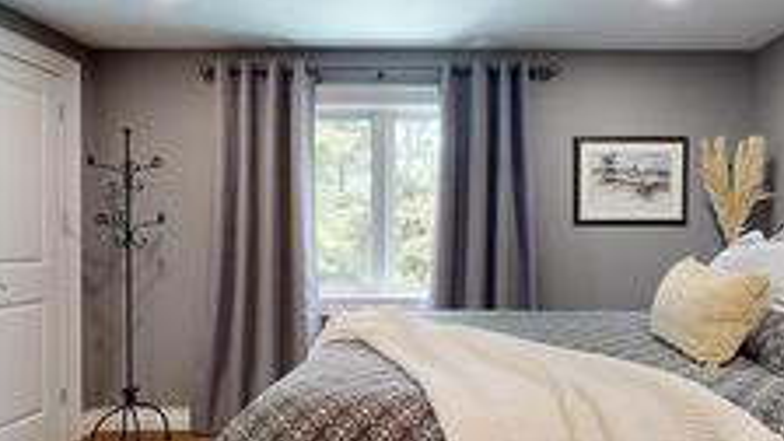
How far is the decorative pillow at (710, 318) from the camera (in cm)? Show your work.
Edges: (656, 289), (757, 326)
Actual size: about 28.6 cm
Apparent size = sqrt((757 - 656)^2 + (326 - 289)^2) = 108 px
Focal length: about 740 px
Depth = focal length * actual size / apparent size = 740 * 28.6 / 108 = 196.0 cm
